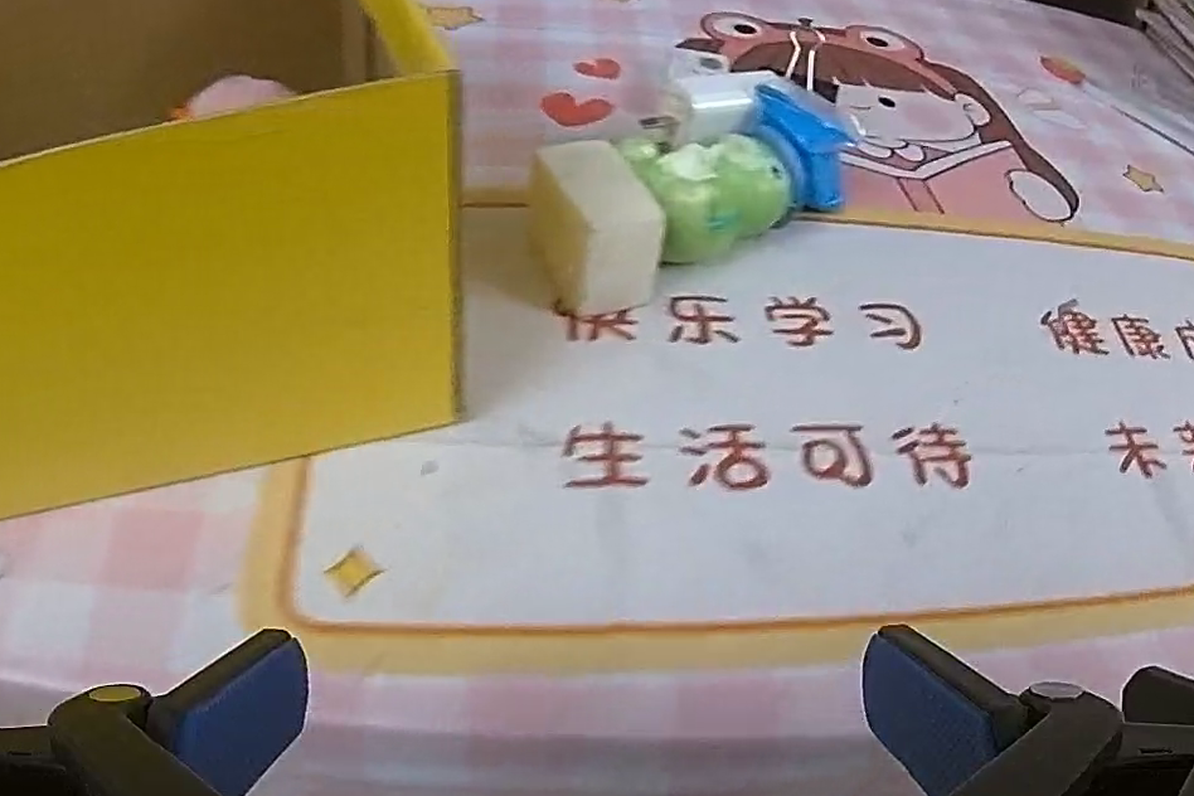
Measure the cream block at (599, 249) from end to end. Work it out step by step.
Actual span ~ 6.5 cm
Edges: (590, 139), (605, 314)
Span in the image = sqrt((605 - 590)**2 + (314 - 139)**2) = 176 px
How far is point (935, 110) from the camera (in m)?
0.480
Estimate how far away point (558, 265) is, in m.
0.329
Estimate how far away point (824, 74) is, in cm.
49.3
